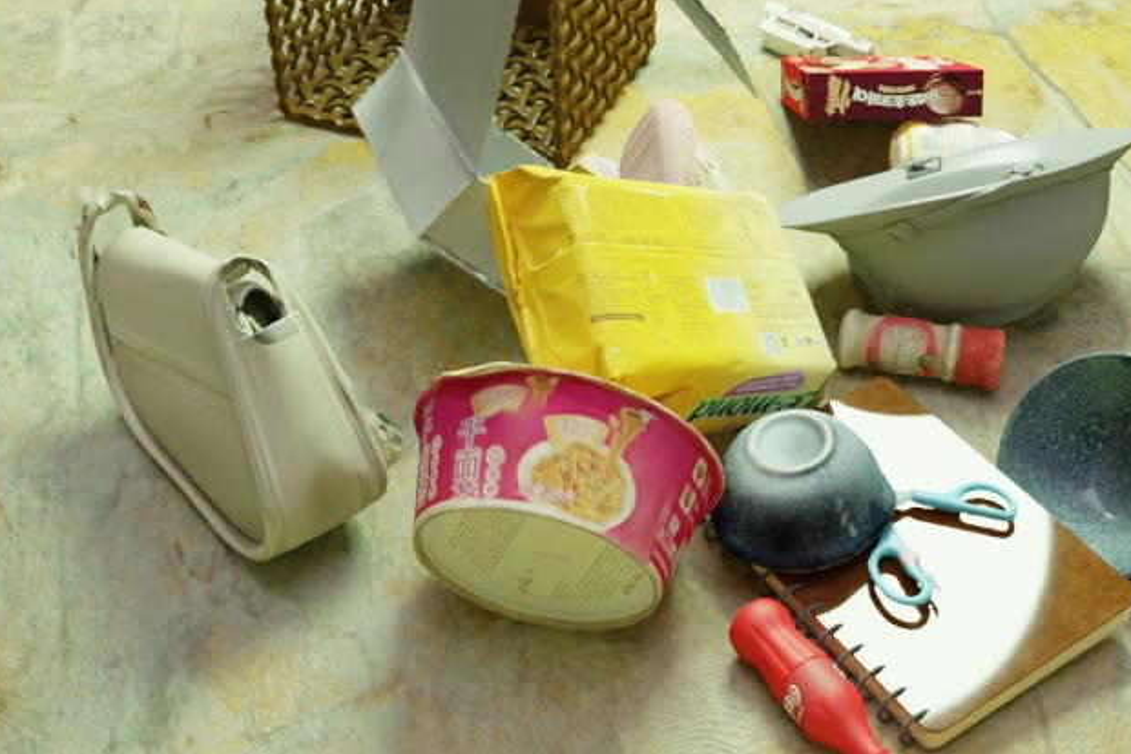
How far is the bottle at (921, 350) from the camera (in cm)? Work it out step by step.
Edges: (838, 338), (1002, 360)
Physical size: about 11.1 cm
Size in pixels = sqrt((1002 - 838)^2 + (360 - 338)^2) = 165 px
Focal length: about 1670 px
Depth = focal length * physical size / size in pixels = 1670 * 11.1 / 165 = 112.3 cm
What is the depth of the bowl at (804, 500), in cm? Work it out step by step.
Edges: (715, 505), (896, 504)
Physical size: about 10.4 cm
Size in pixels = sqrt((896 - 715)^2 + (505 - 504)^2) = 181 px
Depth = focal length * physical size / size in pixels = 1670 * 10.4 / 181 = 96.0 cm
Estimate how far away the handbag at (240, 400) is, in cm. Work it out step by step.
Edges: (92, 197), (338, 527)
Physical size: about 24.8 cm
Size in pixels = sqrt((338 - 92)^2 + (527 - 197)^2) = 412 px
Depth = focal length * physical size / size in pixels = 1670 * 24.8 / 412 = 100.5 cm
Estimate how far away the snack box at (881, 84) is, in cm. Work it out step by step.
Edges: (780, 89), (984, 87)
Physical size: about 16.2 cm
Size in pixels = sqrt((984 - 780)^2 + (89 - 87)^2) = 204 px
Depth = focal length * physical size / size in pixels = 1670 * 16.2 / 204 = 132.6 cm
